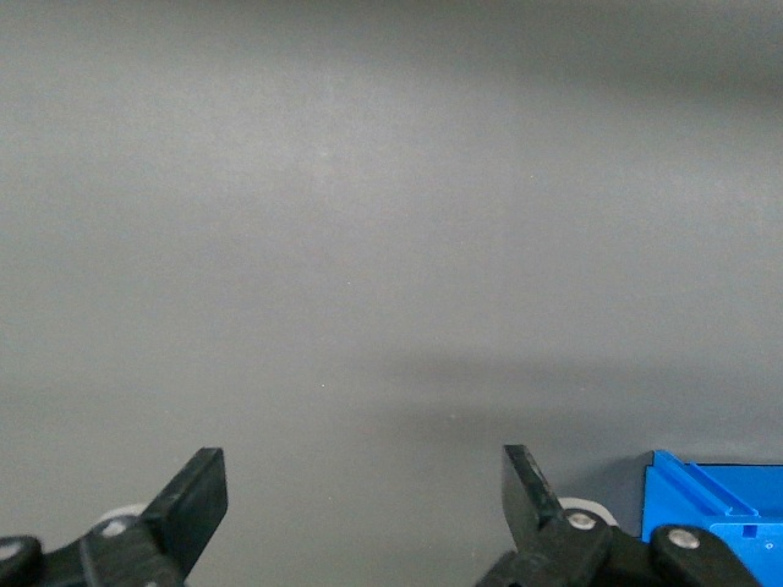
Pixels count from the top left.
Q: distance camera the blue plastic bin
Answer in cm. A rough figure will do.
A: 45
